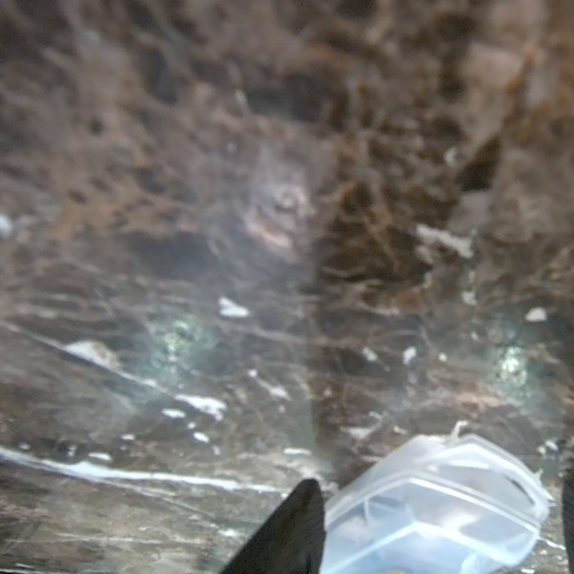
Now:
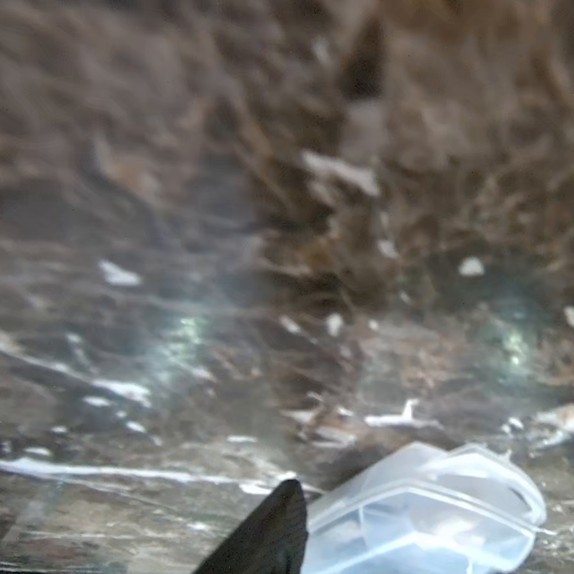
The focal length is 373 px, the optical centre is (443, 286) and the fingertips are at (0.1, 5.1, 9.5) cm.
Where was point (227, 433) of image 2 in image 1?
[285, 445]
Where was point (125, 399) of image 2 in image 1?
[200, 412]
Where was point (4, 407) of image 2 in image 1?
[84, 415]
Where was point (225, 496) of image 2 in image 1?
[265, 504]
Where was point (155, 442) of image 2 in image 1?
[215, 451]
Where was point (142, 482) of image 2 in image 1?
[188, 489]
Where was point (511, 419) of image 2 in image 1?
[548, 442]
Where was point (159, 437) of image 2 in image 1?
[220, 447]
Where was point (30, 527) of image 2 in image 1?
[62, 529]
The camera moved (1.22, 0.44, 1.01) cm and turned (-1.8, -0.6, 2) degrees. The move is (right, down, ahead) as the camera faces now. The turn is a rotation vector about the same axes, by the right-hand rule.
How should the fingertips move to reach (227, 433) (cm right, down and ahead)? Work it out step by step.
Same point in image 1: (285, 445)
Lens distortion: small
Corrected for the turn = (285, 445) rotated by (1.8, 0.6, -2) degrees = (297, 436)
Disparity in x = 297 − 227 = 70 px
Pixels from centre = 297 − 443 = -146 px
Depth = (focal length × move right − pixels from centre × move ahead) ÷ disparity = (373 × 1.22 − (-146) × 1.01) ÷ 70 = (455.06 − (-147.46)) ÷ 70 = 602.52 ÷ 70 = 8.6 cm
Right of the camera ≈ -5.0 cm
Down from the camera ≈ 3.2 cm
Offset = (right, down, depth) − fingertips = (-5.0, 3.2, 8.6) − (0.1, 5.1, 9.5) = (-5.1, -1.9, -0.9) cm
Between the fingers? no
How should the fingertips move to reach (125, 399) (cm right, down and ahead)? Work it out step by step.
Same point in image 1: (200, 412)
Lens distortion: small
Corrected for the turn = (200, 412) rotated by (1.8, 0.6, -2) degrees = (212, 406)
Disparity in x = 212 − 125 = 87 px
Pixels from centre = 212 − 443 = -231 px
Depth = (focal length × move right − pixels from centre × move ahead) ÷ disparity = (373 × 1.22 − (-231) × 1.01) ÷ 87 = (455.06 − (-233.31)) ÷ 87 = 688.37 ÷ 87 = 7.9 cm
Right of the camera = (x − centre x) × depth ÷ focal length = (125 − 443) × 7.9 ÷ 373 = -6.7 cm
Down from the camera = (y − centre y) × depth ÷ focal length = (399 − 286) × 7.9 ÷ 373 = 2.4 cm
Offset = (right, down, depth) − fingertips = (-6.7, 2.4, 7.9) − (0.1, 5.1, 9.5) = (-6.8, -2.7, -1.6) cm
Between the fingers? no
